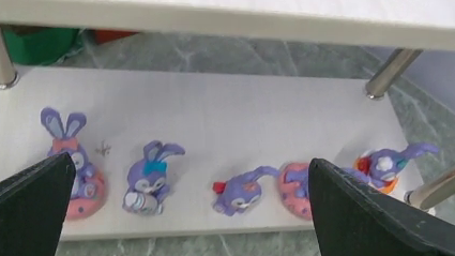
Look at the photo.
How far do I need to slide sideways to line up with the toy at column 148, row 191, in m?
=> left: 0.048 m
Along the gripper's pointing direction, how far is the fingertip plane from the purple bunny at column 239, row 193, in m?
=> 0.111 m
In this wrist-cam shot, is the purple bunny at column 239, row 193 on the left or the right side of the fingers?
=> right
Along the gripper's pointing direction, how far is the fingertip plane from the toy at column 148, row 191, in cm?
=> 11.1 cm
